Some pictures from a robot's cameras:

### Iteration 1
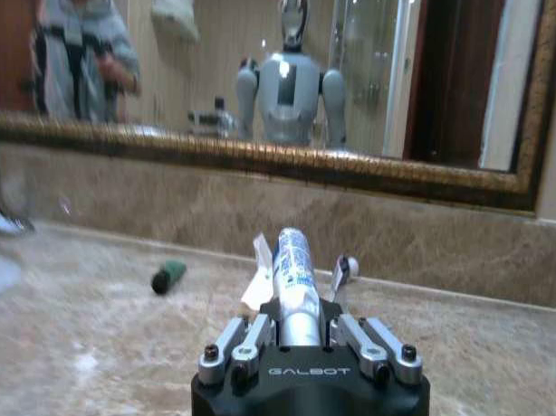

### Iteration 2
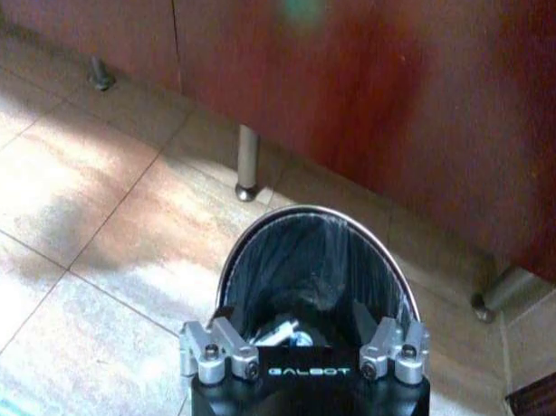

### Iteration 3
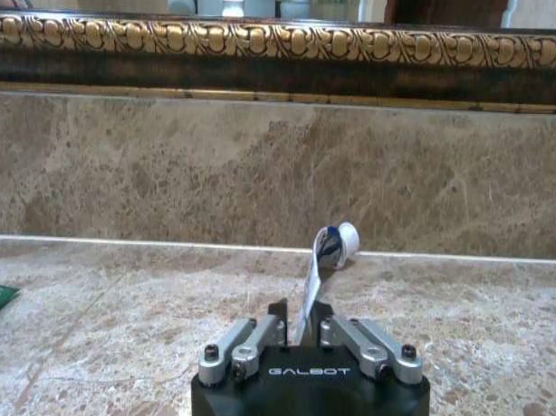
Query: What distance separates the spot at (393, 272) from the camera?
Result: Approximately 301 mm.
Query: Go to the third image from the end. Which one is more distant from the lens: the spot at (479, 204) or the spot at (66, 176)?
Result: The spot at (66, 176).
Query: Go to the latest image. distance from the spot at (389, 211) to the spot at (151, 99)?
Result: Approximately 269 mm.
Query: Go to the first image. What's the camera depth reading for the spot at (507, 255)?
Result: Approximately 527 mm.
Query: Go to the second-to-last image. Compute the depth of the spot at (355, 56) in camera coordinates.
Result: Approximately 460 mm.
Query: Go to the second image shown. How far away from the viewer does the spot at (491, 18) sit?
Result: Approximately 371 mm.
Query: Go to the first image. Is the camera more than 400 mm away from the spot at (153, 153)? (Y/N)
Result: Y.
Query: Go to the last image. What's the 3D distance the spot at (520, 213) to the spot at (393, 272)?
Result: Approximately 156 mm.
